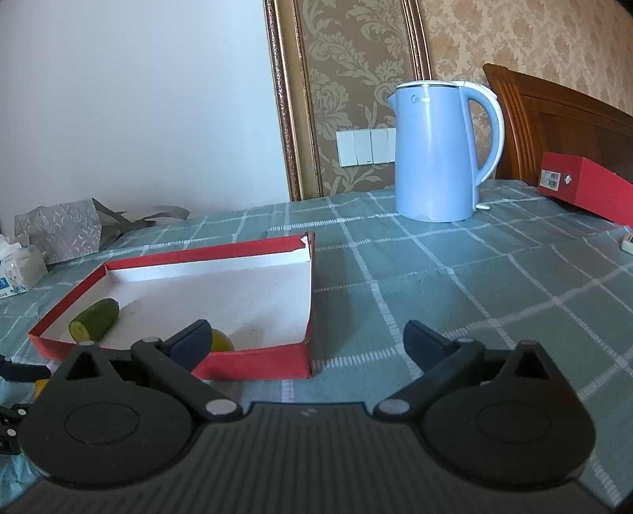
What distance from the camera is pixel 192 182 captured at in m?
0.769

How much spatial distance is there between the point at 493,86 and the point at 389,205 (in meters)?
0.577

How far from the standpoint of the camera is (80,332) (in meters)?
0.223

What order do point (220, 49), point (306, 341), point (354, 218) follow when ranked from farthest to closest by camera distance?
1. point (220, 49)
2. point (354, 218)
3. point (306, 341)

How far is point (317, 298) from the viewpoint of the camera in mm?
294

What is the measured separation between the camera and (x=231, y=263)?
0.360 meters

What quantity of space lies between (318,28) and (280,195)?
469mm

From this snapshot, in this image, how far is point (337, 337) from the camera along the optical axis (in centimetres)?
23.6

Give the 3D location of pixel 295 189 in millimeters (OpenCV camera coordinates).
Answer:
(-32, -153, 711)

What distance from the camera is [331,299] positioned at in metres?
0.291

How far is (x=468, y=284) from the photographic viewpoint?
0.273 meters

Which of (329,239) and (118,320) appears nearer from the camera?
(118,320)

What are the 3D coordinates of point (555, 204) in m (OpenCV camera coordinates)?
(0.527, -0.101, 0.460)

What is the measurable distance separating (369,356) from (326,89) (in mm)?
633

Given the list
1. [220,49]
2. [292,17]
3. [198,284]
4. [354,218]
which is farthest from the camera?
[220,49]

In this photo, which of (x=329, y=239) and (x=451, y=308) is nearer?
(x=451, y=308)

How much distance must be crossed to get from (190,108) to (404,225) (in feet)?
2.084

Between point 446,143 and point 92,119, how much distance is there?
943mm

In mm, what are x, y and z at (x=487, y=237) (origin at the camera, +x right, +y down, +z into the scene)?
(258, -21, 369)

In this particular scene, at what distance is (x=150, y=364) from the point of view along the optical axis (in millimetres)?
71

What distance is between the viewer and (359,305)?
0.274 metres

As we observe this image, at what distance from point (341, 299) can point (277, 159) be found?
0.578 m

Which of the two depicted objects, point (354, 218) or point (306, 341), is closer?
point (306, 341)
